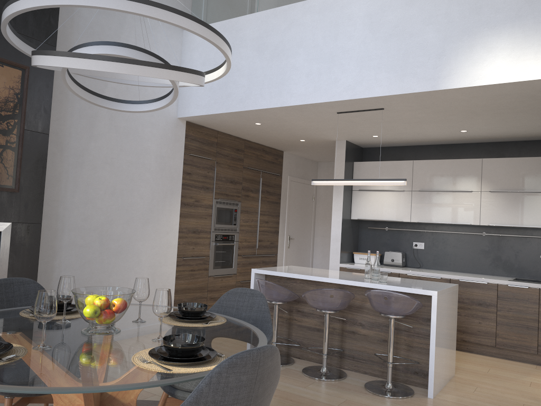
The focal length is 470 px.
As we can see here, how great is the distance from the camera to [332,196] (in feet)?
27.3

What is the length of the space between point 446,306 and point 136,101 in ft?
10.2

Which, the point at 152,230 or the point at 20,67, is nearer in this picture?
the point at 20,67

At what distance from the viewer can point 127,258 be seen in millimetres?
4951

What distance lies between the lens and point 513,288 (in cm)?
507

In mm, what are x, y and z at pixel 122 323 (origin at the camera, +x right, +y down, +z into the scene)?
(-729, 594, 2314)

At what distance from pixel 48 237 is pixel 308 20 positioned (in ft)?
10.5

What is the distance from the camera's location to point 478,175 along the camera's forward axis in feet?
18.4

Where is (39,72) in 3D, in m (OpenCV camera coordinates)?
(-1.86, -1.06, 3.78)

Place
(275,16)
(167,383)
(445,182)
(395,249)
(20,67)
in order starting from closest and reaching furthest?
(167,383) < (20,67) < (275,16) < (445,182) < (395,249)

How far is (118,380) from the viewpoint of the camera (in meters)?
1.50

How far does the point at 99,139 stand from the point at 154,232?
121cm

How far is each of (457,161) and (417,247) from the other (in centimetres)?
125

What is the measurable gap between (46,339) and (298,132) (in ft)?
14.7

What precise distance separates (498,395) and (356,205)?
3.06 m

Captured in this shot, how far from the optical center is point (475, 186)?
561cm

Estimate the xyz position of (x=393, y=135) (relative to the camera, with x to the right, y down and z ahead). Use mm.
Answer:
(1520, -836, 5772)

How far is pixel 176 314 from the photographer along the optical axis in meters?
2.50

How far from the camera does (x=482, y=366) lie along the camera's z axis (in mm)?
4768

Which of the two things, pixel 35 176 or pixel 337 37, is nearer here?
pixel 35 176

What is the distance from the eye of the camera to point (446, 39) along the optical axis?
12.7 ft

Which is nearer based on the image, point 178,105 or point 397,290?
point 397,290

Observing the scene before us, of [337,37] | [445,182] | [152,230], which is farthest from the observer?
[445,182]
